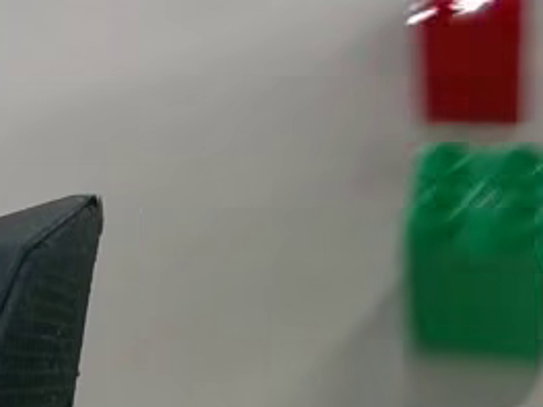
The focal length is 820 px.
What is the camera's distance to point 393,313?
0.210 m

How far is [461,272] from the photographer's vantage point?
17.7cm

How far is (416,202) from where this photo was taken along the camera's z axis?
18.2cm

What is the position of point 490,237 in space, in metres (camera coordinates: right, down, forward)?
(0.047, 0.007, 0.174)

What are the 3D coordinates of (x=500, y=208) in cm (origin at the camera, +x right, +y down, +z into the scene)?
(5.1, 0.1, 17.9)

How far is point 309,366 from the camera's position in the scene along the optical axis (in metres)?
0.203

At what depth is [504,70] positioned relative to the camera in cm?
24.6

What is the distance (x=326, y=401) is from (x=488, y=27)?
12.1 centimetres

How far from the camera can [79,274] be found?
9.3 cm

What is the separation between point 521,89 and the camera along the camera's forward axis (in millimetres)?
249

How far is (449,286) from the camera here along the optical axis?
7.14 inches

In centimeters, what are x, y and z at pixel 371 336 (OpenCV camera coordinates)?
(2.5, 3.3, 20.6)

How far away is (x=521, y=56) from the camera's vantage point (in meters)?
0.243
